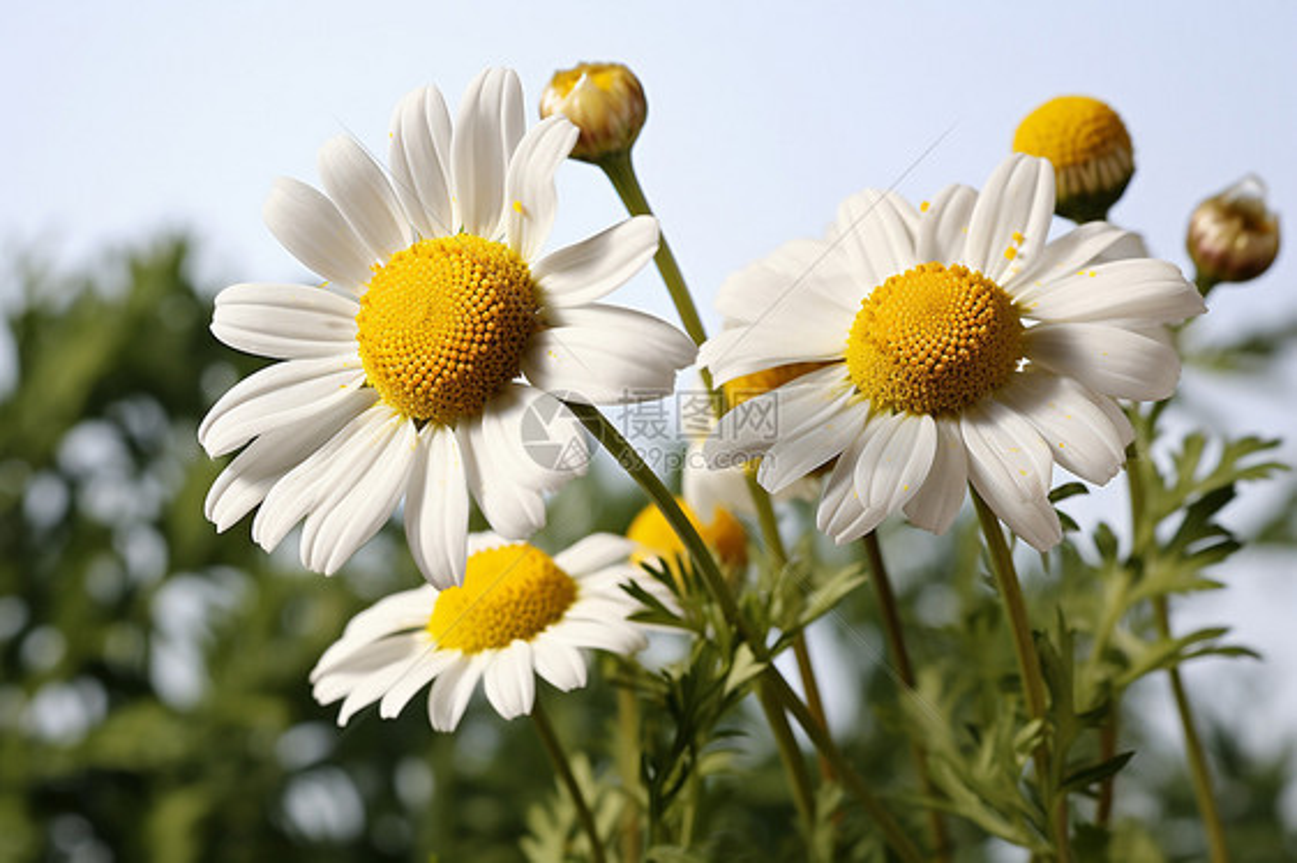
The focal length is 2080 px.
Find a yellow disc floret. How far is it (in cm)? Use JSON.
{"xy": [446, 326], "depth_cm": 16.9}
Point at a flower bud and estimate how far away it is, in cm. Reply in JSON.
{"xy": [1081, 153], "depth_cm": 20.6}
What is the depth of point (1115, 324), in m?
0.174
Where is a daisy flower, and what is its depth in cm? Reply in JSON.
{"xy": [430, 338], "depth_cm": 17.0}
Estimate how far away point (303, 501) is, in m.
0.175
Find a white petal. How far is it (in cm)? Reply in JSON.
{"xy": [1118, 294], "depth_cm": 17.3}
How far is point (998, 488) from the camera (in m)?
0.168
